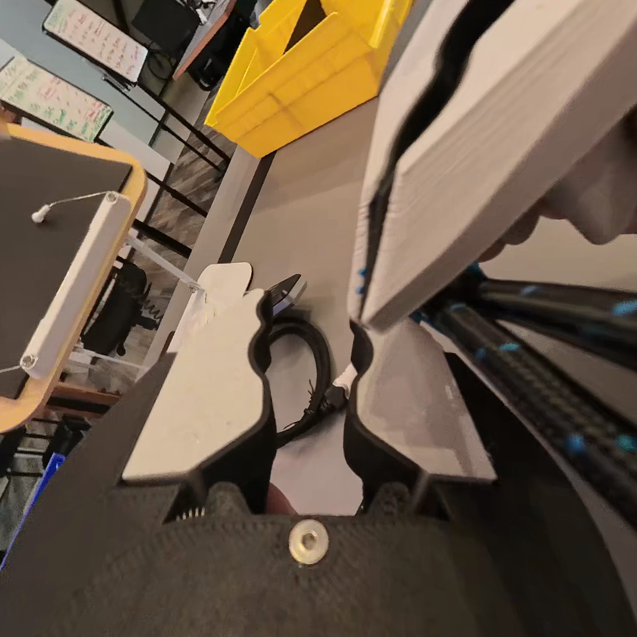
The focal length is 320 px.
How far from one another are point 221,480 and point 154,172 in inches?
205.03

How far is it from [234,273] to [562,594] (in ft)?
1.539

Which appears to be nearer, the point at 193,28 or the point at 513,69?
the point at 513,69

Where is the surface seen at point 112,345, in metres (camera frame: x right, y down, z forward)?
(-1.027, 0.133, 1.574)

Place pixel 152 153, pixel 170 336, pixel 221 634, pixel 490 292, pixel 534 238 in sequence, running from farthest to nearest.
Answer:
1. pixel 152 153
2. pixel 170 336
3. pixel 534 238
4. pixel 490 292
5. pixel 221 634

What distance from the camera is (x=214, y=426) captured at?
0.071 meters

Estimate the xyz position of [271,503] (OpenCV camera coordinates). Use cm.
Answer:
(-2.7, 10.6, 18.3)

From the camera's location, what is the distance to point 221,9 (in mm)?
1894

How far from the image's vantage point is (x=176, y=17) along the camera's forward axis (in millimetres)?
2455

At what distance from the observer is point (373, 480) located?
0.073 m

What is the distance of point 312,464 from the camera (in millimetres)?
265

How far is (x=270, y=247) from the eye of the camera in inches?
17.25

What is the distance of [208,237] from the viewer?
24.10 inches

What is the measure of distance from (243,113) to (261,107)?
35 mm

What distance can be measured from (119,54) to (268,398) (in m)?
1.890

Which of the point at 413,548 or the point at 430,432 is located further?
the point at 430,432

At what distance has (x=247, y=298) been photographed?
118 mm

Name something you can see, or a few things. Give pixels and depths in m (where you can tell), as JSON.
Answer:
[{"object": "grey table", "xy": [301, 205], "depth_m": 0.427}, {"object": "coiled black HDMI cable", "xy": [323, 359]}, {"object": "yellow bin", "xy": [322, 52], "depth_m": 0.358}]
